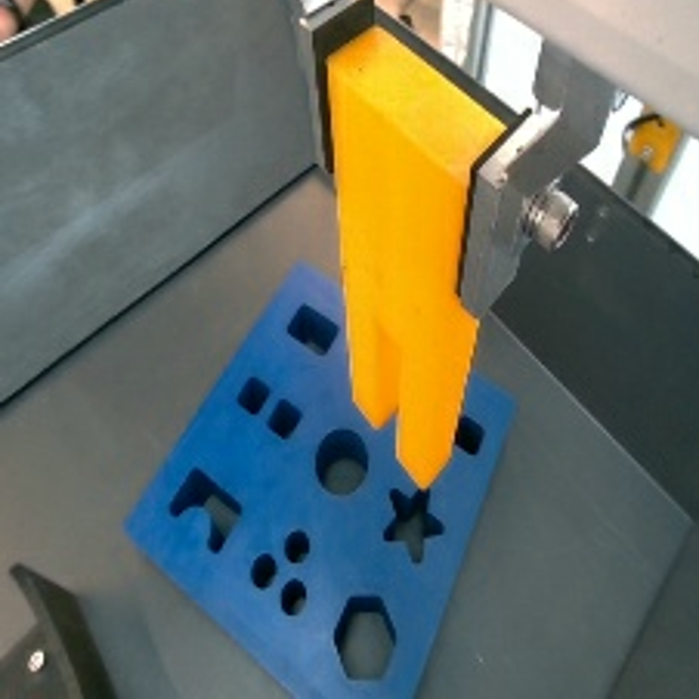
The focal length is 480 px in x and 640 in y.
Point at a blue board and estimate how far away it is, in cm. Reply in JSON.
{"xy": [248, 434], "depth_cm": 39.4}
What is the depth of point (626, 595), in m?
0.392
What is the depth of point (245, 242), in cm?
54.6
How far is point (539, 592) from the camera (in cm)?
39.2
